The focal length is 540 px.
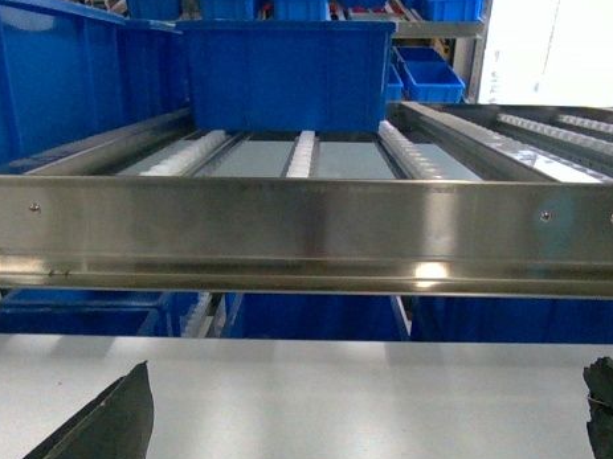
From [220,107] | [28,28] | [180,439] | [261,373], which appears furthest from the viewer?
[220,107]

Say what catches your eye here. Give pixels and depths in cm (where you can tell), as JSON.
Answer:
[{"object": "deep blue container", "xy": [16, 78], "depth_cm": 54.4}, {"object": "steel shelf rail", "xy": [306, 229]}]

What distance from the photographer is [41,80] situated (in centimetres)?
60.0

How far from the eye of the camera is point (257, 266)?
43.2 centimetres

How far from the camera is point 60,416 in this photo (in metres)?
0.418

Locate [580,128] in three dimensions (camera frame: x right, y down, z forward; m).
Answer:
(0.592, -0.217, 1.162)

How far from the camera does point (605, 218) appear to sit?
414mm

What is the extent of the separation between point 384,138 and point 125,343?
558 mm

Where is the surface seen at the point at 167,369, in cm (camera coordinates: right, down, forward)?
(-12.3, 12.4, 46.7)

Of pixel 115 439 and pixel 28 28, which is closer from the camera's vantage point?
pixel 115 439

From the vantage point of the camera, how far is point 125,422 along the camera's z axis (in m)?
0.087

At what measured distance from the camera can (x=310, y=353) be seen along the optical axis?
0.489m

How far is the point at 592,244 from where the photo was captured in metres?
0.422

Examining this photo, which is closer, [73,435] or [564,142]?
[73,435]

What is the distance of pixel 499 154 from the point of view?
577 millimetres

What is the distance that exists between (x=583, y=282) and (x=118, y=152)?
522 mm

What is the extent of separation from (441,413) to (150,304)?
74.7cm

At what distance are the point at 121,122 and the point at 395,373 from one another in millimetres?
588
